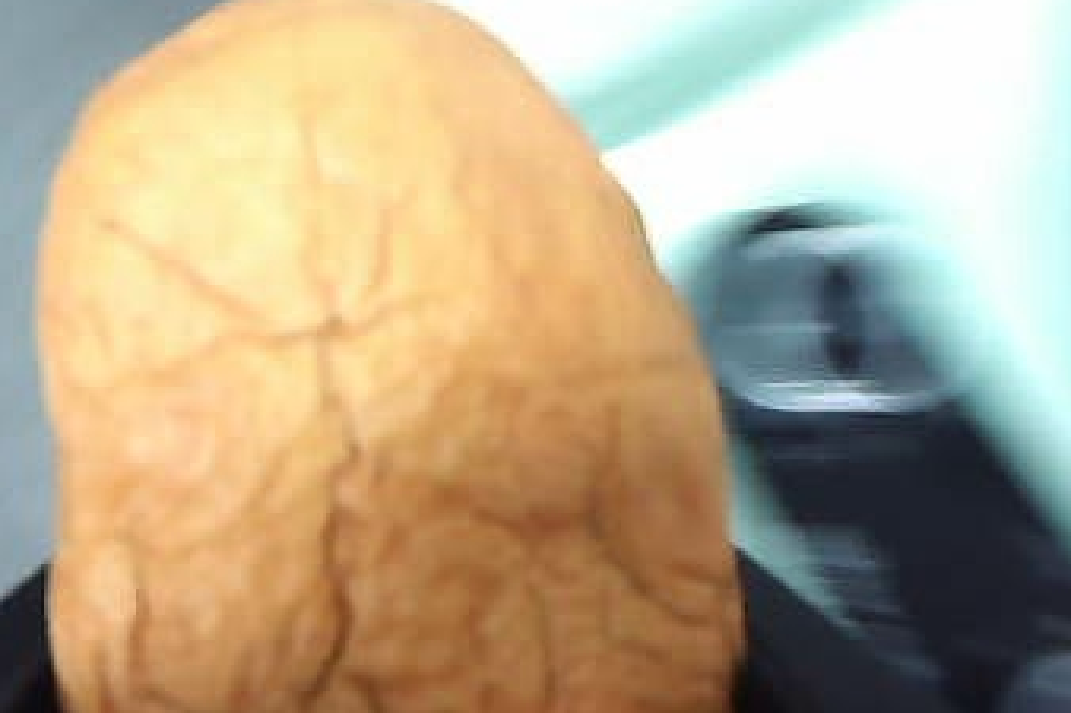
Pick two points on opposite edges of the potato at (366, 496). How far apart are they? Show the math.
True size ~ 4.4 cm
Endpoints: (62, 509), (724, 481)
Size in pixels = sqrt((724 - 62)**2 + (509 - 481)**2) = 663 px
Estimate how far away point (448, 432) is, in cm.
8.6
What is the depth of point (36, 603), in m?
0.10
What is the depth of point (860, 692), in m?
0.09
